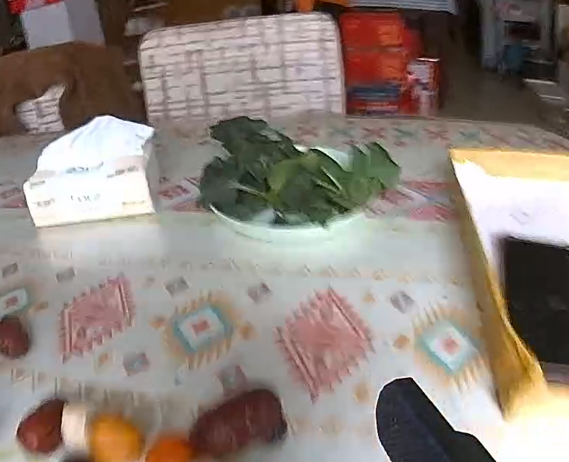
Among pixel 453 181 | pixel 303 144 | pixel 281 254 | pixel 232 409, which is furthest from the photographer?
pixel 303 144

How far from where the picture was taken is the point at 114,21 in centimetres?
314.5

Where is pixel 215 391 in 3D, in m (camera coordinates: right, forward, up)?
(-0.042, 0.296, -0.104)

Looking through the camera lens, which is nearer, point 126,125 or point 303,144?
point 126,125

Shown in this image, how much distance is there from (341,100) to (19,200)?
64.2 centimetres

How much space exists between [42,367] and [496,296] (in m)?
0.32

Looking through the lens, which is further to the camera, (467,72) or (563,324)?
(467,72)

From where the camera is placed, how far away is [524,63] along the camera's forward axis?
10.624 ft

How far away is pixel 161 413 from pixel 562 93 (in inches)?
132.79

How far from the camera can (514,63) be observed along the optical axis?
330.5cm

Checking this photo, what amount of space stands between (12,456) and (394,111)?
7.477 feet

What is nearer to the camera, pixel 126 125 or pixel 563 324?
pixel 563 324

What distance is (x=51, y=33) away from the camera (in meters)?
2.34

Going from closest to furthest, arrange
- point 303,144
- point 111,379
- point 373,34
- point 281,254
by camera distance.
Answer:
point 111,379
point 281,254
point 303,144
point 373,34

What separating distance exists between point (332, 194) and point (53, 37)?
2593 mm

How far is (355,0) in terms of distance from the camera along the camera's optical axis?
99.79 inches

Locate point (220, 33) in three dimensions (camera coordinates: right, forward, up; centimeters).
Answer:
(-11.5, 89.5, 39.6)

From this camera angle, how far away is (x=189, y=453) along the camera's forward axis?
226mm

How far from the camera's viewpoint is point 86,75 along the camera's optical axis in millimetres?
917

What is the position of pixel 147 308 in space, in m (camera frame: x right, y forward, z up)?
(-0.108, 0.366, -0.062)

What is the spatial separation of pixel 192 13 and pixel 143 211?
335.5 centimetres

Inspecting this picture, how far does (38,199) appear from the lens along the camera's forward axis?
0.46 m

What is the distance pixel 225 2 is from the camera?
332.2cm
